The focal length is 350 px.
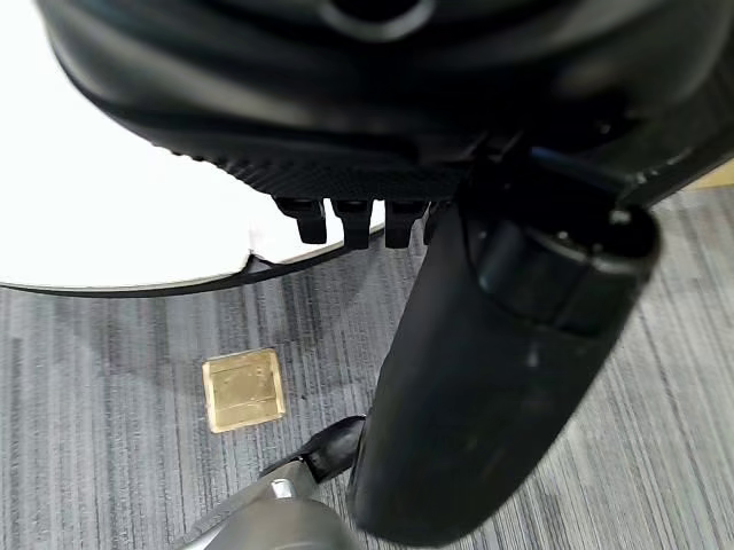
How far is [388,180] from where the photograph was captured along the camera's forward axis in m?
0.073

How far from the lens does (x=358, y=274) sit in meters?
0.668

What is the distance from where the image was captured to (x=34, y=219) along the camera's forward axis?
0.247 metres

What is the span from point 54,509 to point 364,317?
586 millimetres

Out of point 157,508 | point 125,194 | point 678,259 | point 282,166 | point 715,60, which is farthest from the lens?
point 678,259

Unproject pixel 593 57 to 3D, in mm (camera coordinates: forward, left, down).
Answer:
(44, -26, -30)

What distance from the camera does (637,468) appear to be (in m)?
0.642

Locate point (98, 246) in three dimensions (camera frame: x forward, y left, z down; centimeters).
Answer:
(24.8, 20.6, -3.1)

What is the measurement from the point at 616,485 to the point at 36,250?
86.1cm

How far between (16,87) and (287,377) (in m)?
0.487

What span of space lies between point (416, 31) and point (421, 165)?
0.078 feet

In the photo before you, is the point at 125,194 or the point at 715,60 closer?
the point at 715,60

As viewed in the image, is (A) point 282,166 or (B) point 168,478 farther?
(B) point 168,478

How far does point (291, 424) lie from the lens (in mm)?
601

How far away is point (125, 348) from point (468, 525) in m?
0.720

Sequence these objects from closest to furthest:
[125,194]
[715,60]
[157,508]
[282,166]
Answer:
[715,60]
[282,166]
[125,194]
[157,508]

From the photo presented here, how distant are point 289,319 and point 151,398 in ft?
0.863

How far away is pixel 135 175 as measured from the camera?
0.263 metres

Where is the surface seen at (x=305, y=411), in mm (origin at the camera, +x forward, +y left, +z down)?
(607, 139, 212)

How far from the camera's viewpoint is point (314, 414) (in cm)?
60.7

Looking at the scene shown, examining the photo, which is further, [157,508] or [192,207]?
[157,508]

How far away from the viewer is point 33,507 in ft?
1.784

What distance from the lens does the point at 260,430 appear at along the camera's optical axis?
59.6 cm
